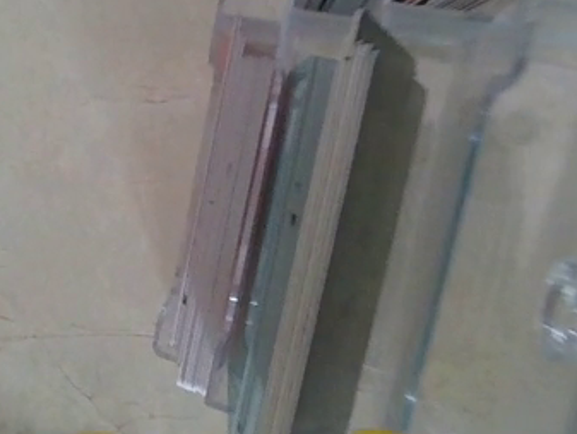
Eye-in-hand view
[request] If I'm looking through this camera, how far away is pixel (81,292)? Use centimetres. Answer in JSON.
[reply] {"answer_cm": 23.4}
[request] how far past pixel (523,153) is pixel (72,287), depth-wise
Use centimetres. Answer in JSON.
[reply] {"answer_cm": 3.4}
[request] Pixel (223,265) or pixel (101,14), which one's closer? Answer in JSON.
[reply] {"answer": "pixel (223,265)"}
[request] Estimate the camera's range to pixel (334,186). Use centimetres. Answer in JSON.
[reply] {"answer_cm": 11.5}
